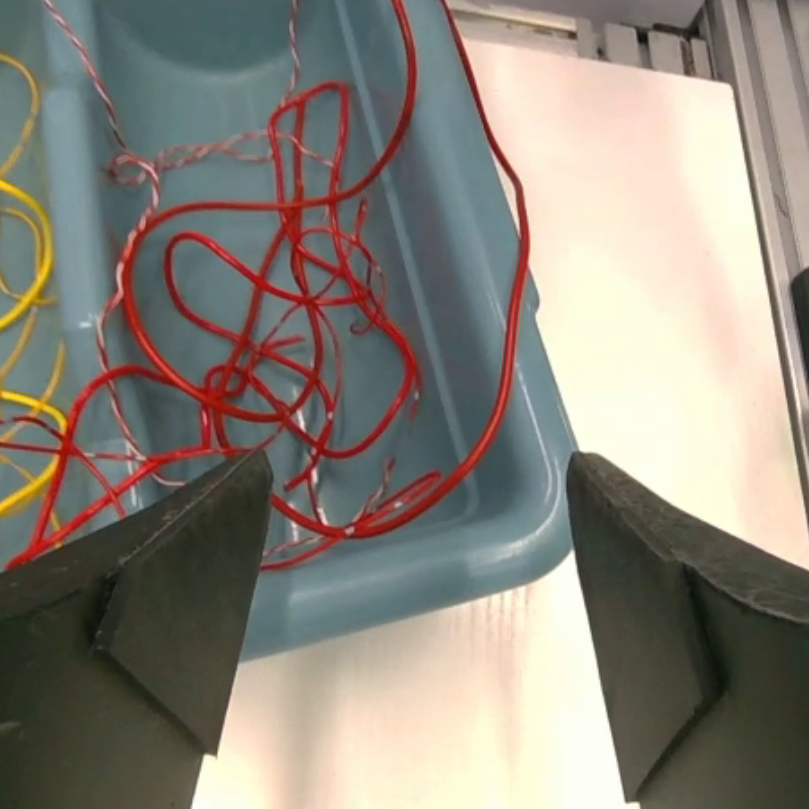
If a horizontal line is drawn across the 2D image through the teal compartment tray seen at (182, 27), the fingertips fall below it.
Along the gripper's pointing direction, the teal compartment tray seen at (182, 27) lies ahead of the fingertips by 24 centimeters.
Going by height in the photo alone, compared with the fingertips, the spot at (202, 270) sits higher.
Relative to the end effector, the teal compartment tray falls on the left.
